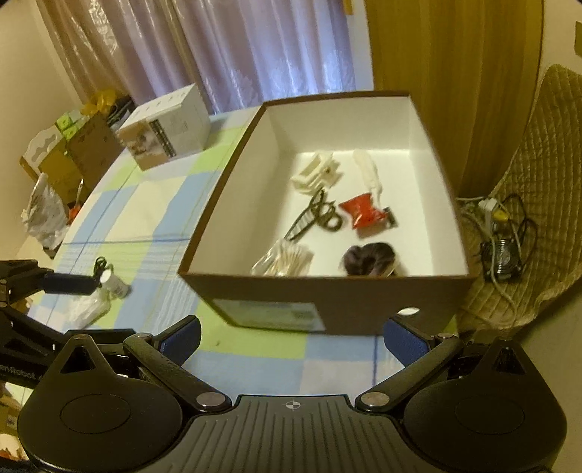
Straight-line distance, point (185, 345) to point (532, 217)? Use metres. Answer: approx 0.812 metres
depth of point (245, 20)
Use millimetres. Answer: Roughly 1158 millimetres.
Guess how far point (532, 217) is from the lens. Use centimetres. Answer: Estimated at 53.5 centimetres.
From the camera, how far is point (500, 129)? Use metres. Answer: It's roughly 0.624 metres from the lens.
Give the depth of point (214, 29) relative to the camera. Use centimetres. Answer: It's roughly 116.8 centimetres from the lens.
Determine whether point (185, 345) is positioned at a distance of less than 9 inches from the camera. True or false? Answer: True
